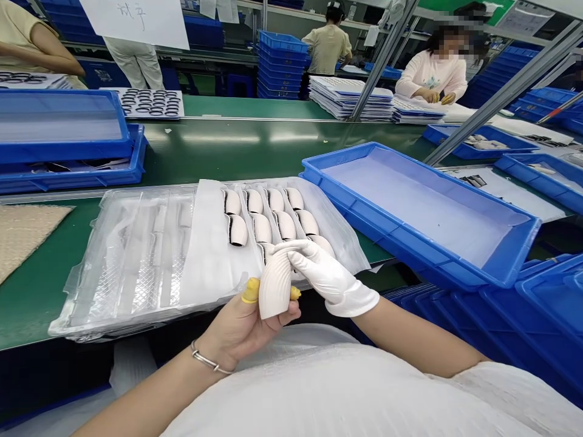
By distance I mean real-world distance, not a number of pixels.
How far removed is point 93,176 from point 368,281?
4.847 ft

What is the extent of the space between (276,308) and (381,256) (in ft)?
1.329

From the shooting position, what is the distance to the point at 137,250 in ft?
1.255

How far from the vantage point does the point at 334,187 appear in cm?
49.0

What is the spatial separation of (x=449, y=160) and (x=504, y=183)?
0.326 metres

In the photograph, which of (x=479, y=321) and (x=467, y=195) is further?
(x=467, y=195)

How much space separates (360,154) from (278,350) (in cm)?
75.5

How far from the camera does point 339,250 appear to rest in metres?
0.399

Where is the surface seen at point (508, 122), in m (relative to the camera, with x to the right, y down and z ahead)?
(1.753, -1.029, 1.536)

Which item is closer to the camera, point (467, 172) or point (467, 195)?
point (467, 195)

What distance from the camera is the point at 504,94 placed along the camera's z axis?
54.0cm

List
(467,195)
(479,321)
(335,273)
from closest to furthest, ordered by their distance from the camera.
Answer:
(335,273) → (479,321) → (467,195)

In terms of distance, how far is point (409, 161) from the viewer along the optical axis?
64.8 centimetres

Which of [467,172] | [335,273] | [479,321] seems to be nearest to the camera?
[335,273]

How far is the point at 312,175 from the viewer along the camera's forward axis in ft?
1.762

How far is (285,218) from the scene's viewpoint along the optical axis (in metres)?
0.457

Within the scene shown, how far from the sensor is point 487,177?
881mm

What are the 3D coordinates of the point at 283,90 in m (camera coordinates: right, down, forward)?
(-0.081, -1.789, 2.001)

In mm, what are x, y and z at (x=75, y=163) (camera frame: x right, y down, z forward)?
(-686, -231, 597)

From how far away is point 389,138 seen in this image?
1.352m

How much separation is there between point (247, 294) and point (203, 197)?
0.317m

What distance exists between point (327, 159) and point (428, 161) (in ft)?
1.541
